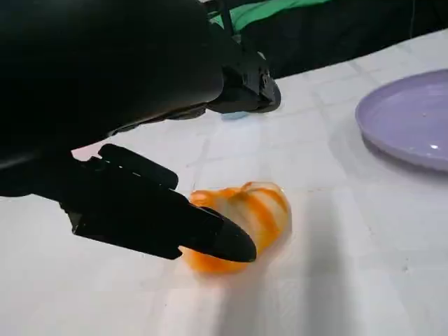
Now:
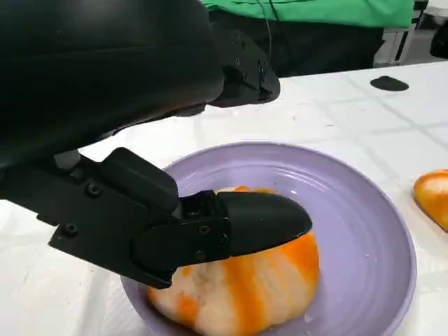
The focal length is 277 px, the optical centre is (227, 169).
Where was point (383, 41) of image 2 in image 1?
out of view
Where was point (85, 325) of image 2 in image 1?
[350, 177]
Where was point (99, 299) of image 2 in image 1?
[351, 167]
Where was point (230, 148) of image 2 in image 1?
[420, 77]
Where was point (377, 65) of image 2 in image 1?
out of view
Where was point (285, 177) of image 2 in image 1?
out of view
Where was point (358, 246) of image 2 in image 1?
out of view
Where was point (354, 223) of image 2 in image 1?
out of view
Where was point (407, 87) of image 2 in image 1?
out of view
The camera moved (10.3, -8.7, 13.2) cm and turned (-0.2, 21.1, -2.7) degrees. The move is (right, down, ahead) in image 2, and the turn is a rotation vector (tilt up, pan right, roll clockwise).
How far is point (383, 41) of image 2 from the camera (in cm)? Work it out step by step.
Same point in image 1: out of view, so can't triangulate
Estimated depth ≈ 65.9 cm
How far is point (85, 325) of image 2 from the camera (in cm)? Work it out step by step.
Same point in image 1: (350, 177)
Lens distortion: small
Corrected for the turn = (350, 177) rotated by (0.2, -21.1, 2.7) degrees = (240, 178)
Disparity in x = 240 − 85 = 155 px
Pixels from centre = 240 − 227 = 13 px
Depth = (focal length × move right − pixels from centre × move ahead) / disparity = (277 × 10.3 − 13 × 13.2) / 155 = (2853.1 − 171.6) / 155 = 2681.5 / 155 = 17.3 cm
